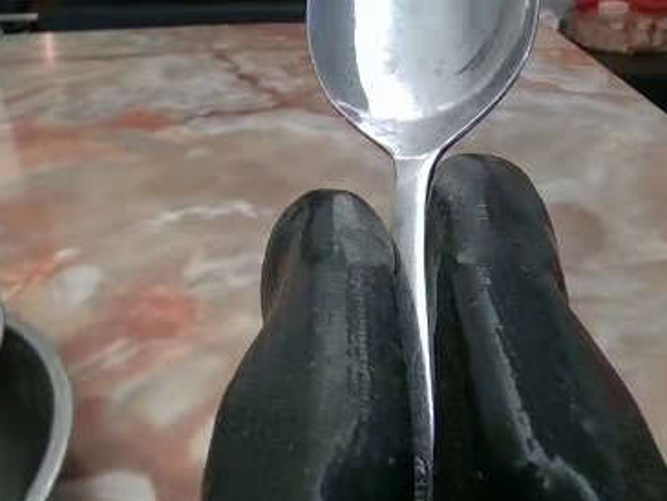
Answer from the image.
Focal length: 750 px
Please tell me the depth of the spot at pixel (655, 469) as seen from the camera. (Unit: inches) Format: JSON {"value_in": 2.5}
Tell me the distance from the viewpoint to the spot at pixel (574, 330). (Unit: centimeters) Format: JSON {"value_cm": 6.9}
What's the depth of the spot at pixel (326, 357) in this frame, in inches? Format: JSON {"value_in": 2.6}
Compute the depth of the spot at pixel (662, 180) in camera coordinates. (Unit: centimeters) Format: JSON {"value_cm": 43.9}
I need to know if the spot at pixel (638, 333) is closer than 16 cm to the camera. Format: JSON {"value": false}
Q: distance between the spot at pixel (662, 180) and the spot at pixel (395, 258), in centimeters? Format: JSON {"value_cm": 39.4}
